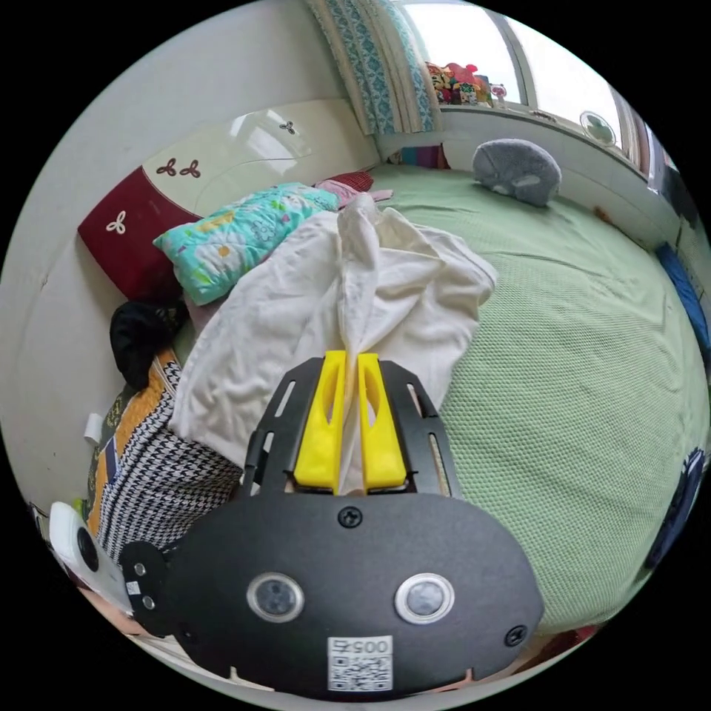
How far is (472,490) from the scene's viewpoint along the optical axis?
22.3 centimetres

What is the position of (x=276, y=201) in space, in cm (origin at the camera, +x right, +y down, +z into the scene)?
(-24.9, -48.5, 50.3)

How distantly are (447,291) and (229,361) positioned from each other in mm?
273

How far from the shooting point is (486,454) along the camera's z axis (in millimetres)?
243

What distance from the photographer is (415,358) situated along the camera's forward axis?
22.3cm

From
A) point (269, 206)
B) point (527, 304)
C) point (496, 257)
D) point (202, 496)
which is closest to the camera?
point (527, 304)

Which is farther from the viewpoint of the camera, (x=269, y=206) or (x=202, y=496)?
(x=202, y=496)

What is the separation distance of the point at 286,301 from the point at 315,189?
28.05 inches

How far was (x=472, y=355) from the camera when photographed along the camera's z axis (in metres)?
0.318

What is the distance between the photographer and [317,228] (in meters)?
0.266

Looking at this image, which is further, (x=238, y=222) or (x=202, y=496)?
(x=202, y=496)

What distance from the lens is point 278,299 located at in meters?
0.226

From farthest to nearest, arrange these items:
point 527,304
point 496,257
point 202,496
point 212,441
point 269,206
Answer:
1. point 202,496
2. point 269,206
3. point 496,257
4. point 527,304
5. point 212,441

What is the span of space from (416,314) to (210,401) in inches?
10.44

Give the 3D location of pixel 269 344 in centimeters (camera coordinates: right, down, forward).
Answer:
(-9.5, -1.6, 21.2)

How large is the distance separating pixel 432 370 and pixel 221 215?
2.356ft

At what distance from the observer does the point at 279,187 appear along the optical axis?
598mm

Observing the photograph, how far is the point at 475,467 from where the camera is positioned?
0.239 m

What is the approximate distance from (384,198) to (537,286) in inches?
30.27

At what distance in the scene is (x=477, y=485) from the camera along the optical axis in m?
0.225

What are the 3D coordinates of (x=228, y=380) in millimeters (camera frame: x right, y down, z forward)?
(-147, 25, 210)

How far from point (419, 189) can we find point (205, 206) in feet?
3.210
